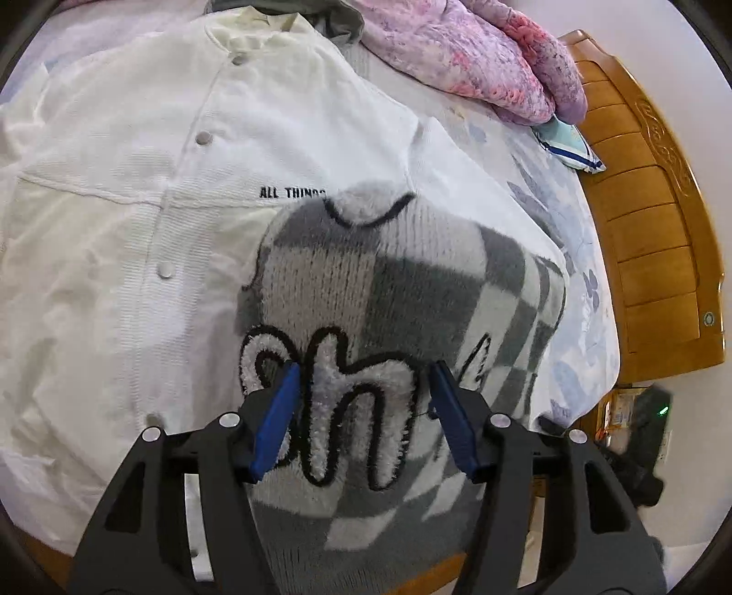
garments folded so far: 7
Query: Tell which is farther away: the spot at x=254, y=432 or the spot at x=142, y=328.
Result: the spot at x=142, y=328
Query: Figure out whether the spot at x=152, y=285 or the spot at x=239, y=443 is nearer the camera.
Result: the spot at x=239, y=443
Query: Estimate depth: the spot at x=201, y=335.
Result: about 18.4 centimetres
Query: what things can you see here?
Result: a white button-up jacket, a grey and white checkered fuzzy garment, a bed with a wooden headboard, some pink floral fabric and the black gripper with blue fingertips.
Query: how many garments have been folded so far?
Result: 7 garments
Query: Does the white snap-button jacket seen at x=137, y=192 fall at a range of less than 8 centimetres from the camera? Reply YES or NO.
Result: NO
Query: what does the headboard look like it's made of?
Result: it looks like it's made of wood, with some padded-looking panels.
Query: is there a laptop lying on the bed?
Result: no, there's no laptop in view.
